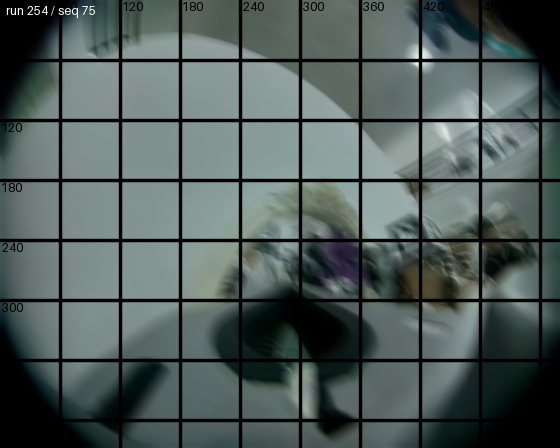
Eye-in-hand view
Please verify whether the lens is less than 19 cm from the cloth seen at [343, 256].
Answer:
No
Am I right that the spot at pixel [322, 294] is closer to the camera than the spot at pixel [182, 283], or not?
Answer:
Yes
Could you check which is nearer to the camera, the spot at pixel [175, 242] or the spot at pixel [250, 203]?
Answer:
The spot at pixel [175, 242]
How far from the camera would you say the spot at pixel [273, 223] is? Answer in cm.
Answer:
26.3 cm
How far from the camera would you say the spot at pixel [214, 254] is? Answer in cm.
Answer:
19.6 cm
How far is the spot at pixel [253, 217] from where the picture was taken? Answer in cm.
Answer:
24.0 cm
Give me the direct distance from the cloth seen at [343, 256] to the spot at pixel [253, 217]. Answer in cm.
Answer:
22.7 cm
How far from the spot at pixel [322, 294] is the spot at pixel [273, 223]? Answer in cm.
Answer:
18.9 cm
